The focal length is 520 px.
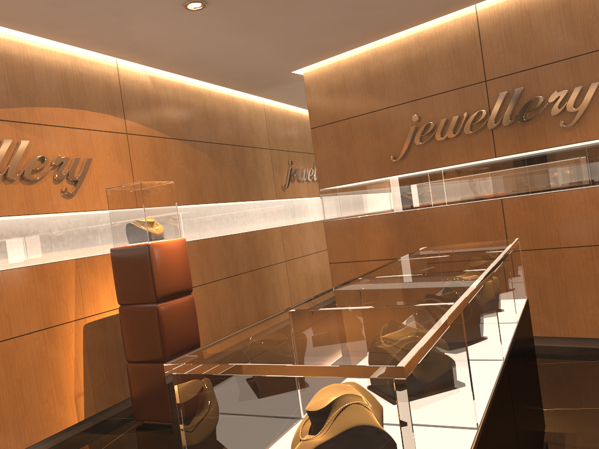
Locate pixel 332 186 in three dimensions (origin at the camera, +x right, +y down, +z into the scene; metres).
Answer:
(0.40, -0.46, 6.23)

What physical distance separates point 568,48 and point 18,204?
479 centimetres

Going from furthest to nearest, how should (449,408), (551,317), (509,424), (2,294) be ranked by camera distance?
(551,317) > (2,294) > (509,424) > (449,408)

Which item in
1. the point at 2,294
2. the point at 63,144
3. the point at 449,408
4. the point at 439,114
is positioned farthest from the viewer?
the point at 439,114

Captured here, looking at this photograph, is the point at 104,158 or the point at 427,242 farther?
the point at 427,242

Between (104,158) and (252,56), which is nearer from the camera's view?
(104,158)

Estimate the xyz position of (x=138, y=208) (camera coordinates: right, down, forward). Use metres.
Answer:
(-1.30, -0.13, 4.20)

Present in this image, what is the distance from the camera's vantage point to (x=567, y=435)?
3.14 meters

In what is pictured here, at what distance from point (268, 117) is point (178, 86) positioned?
198 centimetres

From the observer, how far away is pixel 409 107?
5526 millimetres

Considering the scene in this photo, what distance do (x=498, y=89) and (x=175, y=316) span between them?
11.9ft

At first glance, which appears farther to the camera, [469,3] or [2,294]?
[469,3]

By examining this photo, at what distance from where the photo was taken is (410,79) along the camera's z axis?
549 cm

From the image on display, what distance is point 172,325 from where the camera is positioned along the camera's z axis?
167 inches

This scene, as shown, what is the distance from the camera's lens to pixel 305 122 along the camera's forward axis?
878 cm

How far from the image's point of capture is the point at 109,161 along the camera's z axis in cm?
491

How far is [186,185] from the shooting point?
5.87 meters

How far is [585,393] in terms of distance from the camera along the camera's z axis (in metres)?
3.72

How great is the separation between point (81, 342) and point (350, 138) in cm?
355

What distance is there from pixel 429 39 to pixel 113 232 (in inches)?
143

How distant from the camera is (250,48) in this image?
5280 millimetres

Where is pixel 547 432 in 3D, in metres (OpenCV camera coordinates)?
(1.54, 1.29, 3.22)

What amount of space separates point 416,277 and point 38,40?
3.94 meters
